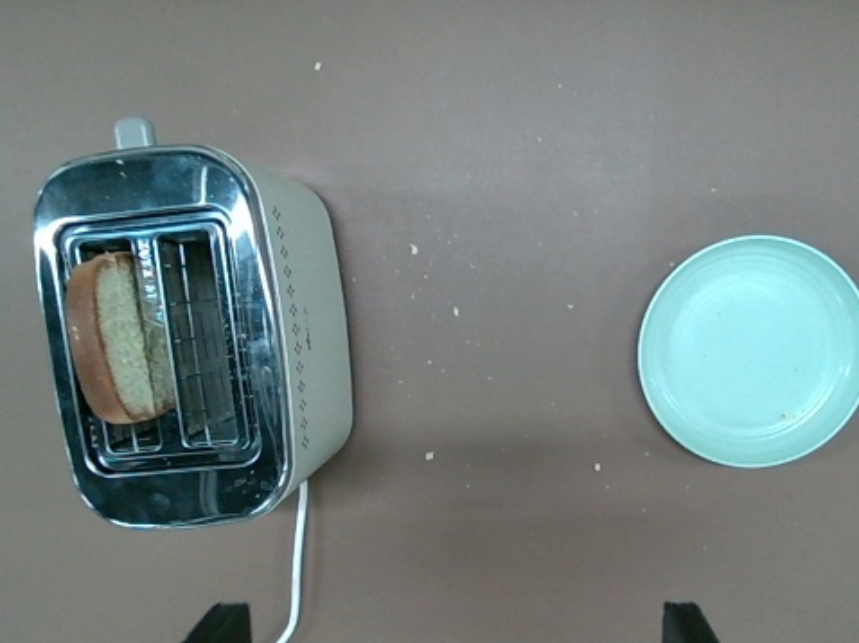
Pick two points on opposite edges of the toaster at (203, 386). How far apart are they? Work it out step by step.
Actual span ~ 24.1 cm
Opposite edges: (169, 145), (223, 521)
Span in the image = sqrt((223 - 169)**2 + (521 - 145)**2) = 380 px
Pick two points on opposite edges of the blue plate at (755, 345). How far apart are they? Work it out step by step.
Actual span ~ 19.8 cm
Opposite edges: (755, 236), (755, 466)
Span in the image = 466 - 236 = 230 px
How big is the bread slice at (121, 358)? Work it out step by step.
Actual span ~ 10.0 cm
Opposite edges: (96, 257), (137, 421)
Span in the image = sqrt((137 - 96)**2 + (421 - 257)**2) = 169 px
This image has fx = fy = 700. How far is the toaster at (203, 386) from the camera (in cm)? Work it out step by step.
Distance = focal length * actual span / span in the image = 700 * 24.1 / 380 = 44.4 cm
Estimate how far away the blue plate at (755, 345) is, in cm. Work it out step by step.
Distance = focal length * actual span / span in the image = 700 * 19.8 / 230 = 60.3 cm
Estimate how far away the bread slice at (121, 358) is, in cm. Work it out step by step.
Distance = focal length * actual span / span in the image = 700 * 10.0 / 169 = 41.4 cm
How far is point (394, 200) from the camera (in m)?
0.607
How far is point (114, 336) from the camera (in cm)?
40.9
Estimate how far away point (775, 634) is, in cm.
63.8
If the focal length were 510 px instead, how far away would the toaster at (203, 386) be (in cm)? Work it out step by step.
Distance = focal length * actual span / span in the image = 510 * 24.1 / 380 = 32.3 cm
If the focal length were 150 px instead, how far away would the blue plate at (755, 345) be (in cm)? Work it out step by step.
Distance = focal length * actual span / span in the image = 150 * 19.8 / 230 = 12.9 cm
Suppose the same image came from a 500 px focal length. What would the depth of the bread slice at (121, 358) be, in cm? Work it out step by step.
Distance = focal length * actual span / span in the image = 500 * 10.0 / 169 = 29.6 cm
